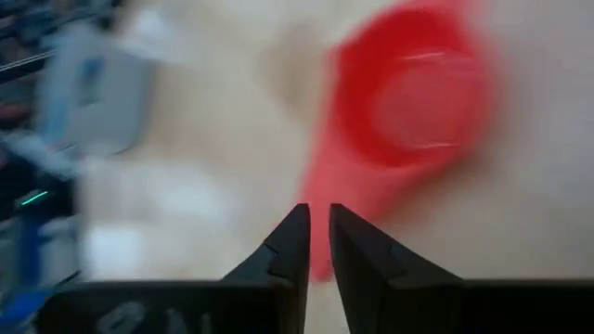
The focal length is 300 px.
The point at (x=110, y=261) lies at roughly 38cm from the camera.
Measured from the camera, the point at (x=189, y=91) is 29cm away.
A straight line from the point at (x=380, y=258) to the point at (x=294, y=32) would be 17cm long.
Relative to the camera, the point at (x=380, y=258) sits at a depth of 7cm.
